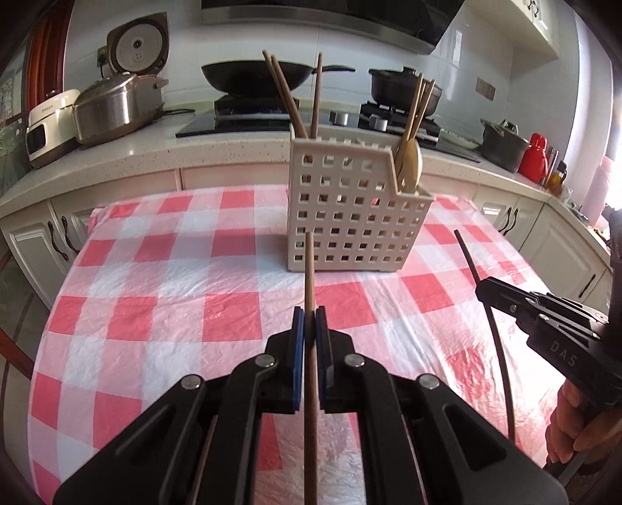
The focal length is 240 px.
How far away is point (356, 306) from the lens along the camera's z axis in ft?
0.80

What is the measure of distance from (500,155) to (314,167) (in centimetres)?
90.3

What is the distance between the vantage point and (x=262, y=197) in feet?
1.31

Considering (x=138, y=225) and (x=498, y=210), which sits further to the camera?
(x=498, y=210)

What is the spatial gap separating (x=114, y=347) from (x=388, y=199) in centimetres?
30.6

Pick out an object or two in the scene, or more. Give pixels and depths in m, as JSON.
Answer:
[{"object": "checked tablecloth", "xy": [156, 272], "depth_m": 0.247}]

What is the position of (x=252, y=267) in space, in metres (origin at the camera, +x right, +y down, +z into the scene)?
(-0.066, 0.014, 0.272)

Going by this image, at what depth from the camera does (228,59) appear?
0.64 meters

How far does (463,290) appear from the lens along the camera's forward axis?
27.5 cm

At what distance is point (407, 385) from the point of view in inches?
2.76

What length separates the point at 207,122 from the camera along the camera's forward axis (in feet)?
1.52

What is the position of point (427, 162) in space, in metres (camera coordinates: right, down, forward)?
(0.252, -0.199, 0.445)

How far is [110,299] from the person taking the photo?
20.3cm

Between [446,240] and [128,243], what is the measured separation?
50.8 cm

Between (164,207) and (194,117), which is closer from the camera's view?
(164,207)

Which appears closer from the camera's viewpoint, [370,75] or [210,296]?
[210,296]

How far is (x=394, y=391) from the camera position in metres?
0.06

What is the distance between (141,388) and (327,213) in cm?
23.6
